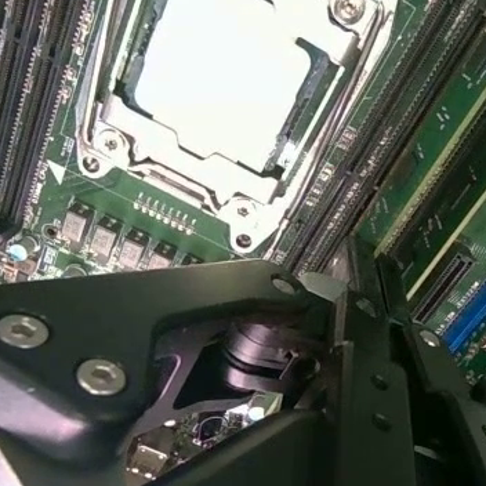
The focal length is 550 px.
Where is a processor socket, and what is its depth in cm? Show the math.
Location: (221, 76)
Opposite edges: (130, 18), (340, 126)
Size in pixels = √((340 - 130)² + (126 - 18)²) = 236 px
Real size ≈ 6.7 cm
Distance from the camera = focal length × real size / size in pixels = 550 × 6.7 / 236 = 15.6 cm
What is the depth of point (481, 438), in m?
0.094
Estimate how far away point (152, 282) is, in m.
0.096
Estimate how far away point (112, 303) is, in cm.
8.7
